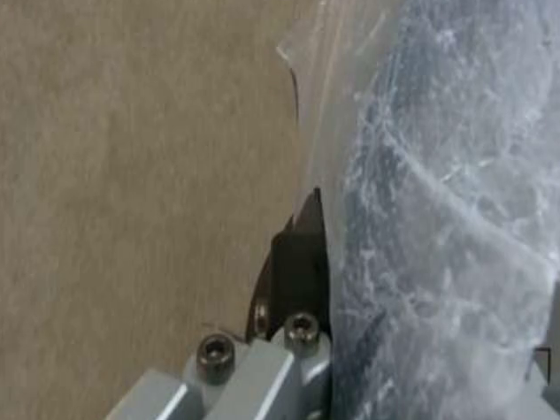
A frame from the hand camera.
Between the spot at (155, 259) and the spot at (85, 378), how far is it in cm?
approximately 10 centimeters
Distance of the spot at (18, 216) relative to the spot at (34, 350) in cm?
approximately 11 centimeters
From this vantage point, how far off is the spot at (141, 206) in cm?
approximately 46 centimeters
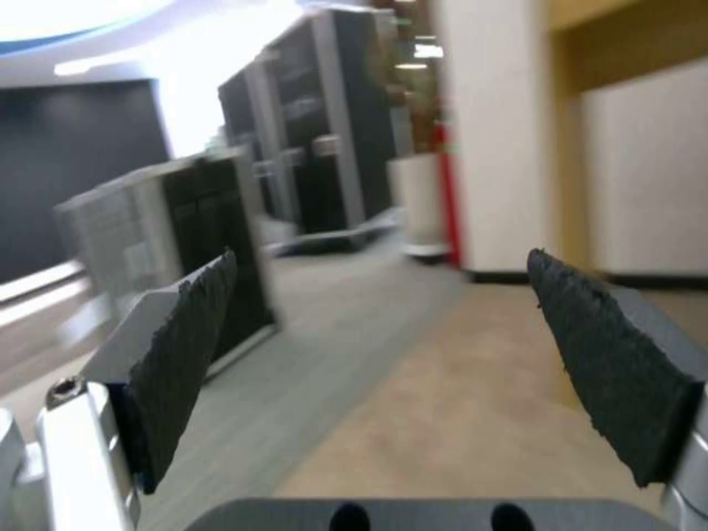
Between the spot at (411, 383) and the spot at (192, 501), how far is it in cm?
approximately 69 centimeters
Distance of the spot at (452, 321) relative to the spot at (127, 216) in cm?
approximately 136 centimeters
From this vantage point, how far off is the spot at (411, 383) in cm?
approximately 114 centimeters
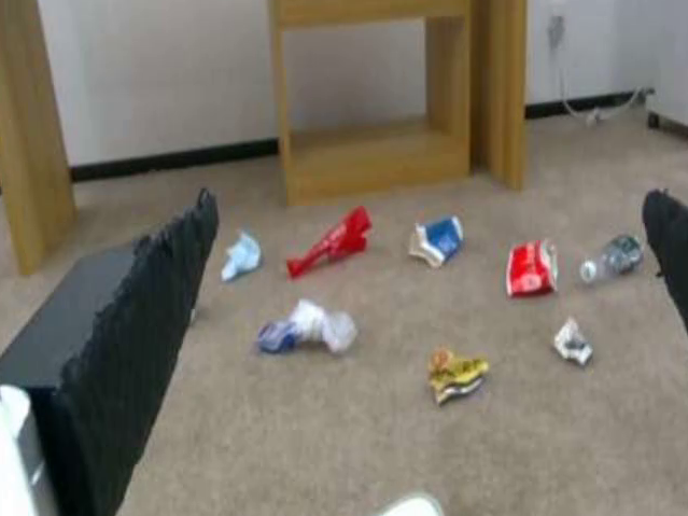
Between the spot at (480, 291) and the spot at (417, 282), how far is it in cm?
approximately 14 centimeters
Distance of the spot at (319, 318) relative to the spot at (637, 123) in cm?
approximately 167 centimeters
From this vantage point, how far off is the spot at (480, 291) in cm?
approximately 108 centimeters
